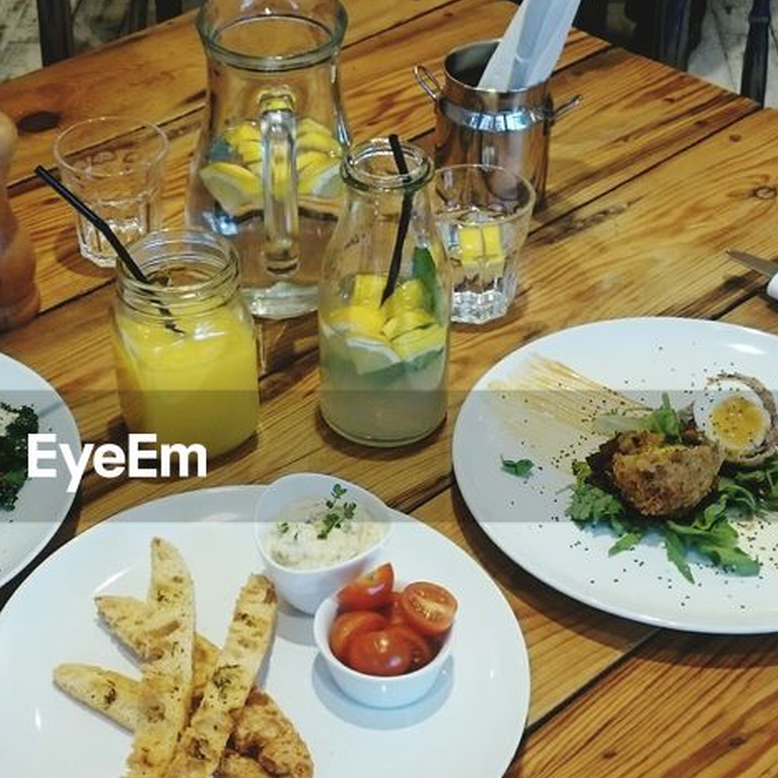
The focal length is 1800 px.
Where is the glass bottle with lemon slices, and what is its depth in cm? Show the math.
Location: (384, 305)
Endpoints: (381, 446), (386, 142)
Apparent span = √((386 - 381)² + (446 - 142)²) = 304 px
Actual span ≈ 16.2 cm
Depth = focal length × actual span / apparent span = 1800 × 16.2 / 304 = 95.9 cm
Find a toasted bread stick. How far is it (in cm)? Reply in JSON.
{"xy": [160, 682], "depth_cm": 83.1}
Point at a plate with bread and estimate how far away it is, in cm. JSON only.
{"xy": [236, 712], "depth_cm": 82.4}
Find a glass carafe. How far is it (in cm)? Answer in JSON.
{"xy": [273, 135], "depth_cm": 100.9}
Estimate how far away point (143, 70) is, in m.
1.327
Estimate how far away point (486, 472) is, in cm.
94.9
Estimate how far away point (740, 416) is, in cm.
95.7
